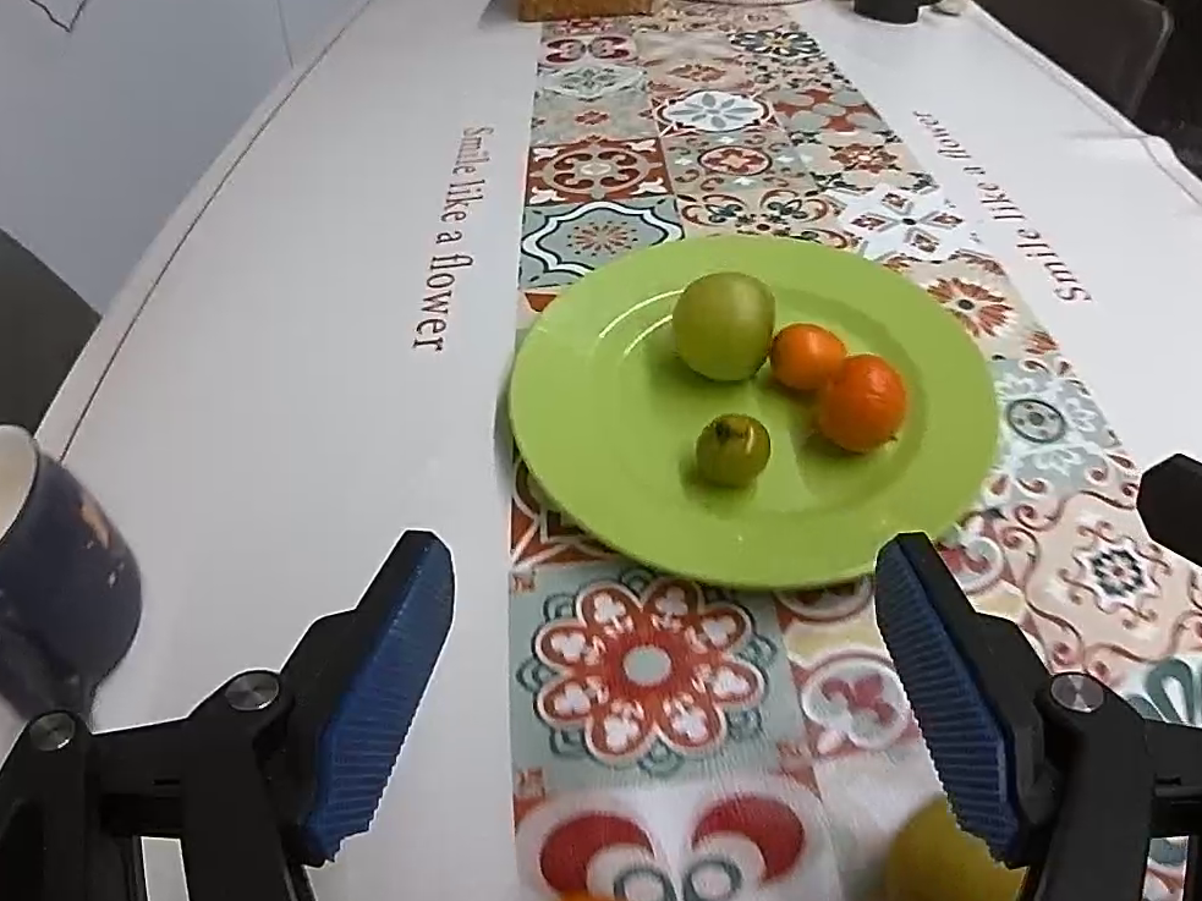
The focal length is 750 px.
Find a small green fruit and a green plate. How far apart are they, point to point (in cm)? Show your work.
Small green fruit: at (730, 455), depth ≈ 28.9 cm
Green plate: at (608, 410), depth ≈ 33.4 cm
Offset across the image ≈ 5.3 cm
Depth offset = 33.4 - 28.9 = 4.5 cm
Total distance = sqrt(offset across the image^2 + depth offset^2) = sqrt(5.3^2 + 4.5^2) = 7.0 cm
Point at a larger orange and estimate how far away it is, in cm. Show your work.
Position in the image: (859, 410)
Edge pixels: (834, 443), (892, 366)
Size in pixels = sqrt((892 - 834)^2 + (443 - 366)^2) = 96 px
Real size ≈ 4.0 cm
Depth = focal length * real size / size in pixels = 750 * 4.0 / 96 = 31.2 cm
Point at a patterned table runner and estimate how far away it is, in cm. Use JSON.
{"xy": [723, 763], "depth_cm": 22.1}
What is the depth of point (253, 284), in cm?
42.9
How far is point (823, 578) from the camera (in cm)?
25.3
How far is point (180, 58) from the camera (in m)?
1.168
